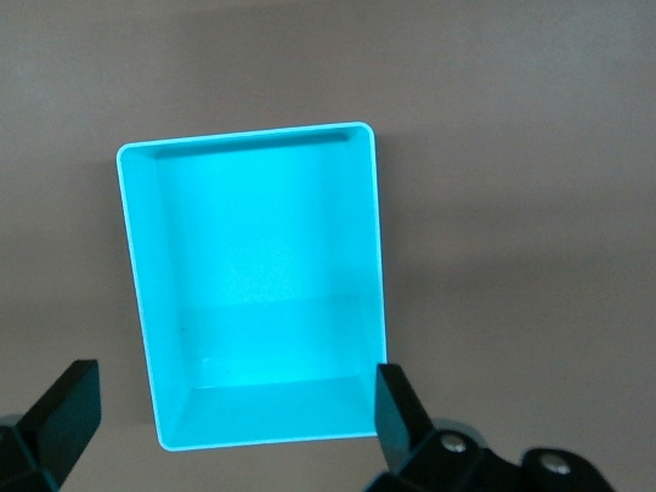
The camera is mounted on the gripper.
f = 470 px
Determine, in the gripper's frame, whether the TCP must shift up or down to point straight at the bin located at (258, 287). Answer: Down
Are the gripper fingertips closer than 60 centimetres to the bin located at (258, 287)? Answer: Yes
